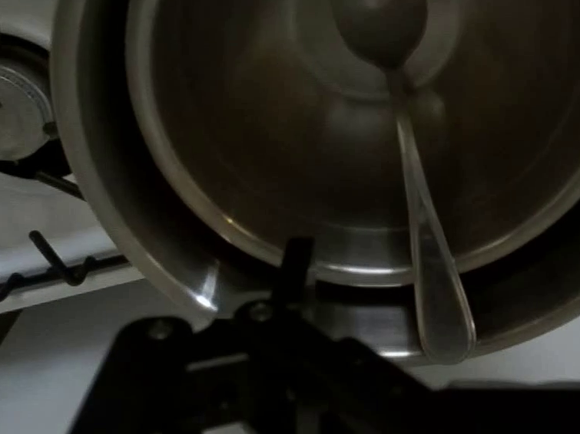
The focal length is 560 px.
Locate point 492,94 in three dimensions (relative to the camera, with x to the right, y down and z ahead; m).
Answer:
(0.090, -0.054, 0.240)

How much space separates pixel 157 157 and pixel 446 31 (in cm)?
13.6

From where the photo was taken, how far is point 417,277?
9.12 inches

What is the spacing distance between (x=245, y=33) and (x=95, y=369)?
13.71 inches

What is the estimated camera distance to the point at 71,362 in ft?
1.646

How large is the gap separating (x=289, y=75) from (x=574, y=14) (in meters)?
0.121

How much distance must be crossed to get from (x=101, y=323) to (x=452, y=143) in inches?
15.07

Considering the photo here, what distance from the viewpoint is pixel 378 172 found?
0.852 feet

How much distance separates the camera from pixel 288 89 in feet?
0.840

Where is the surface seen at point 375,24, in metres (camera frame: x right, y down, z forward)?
(0.037, -0.083, 0.237)

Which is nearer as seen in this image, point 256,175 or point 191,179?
point 191,179

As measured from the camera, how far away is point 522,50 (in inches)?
8.81

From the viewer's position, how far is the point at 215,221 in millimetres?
230

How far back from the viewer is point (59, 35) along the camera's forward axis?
0.172 meters

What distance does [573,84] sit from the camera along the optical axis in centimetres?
20.9

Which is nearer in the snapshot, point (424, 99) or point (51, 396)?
point (424, 99)

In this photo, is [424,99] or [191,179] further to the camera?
[424,99]
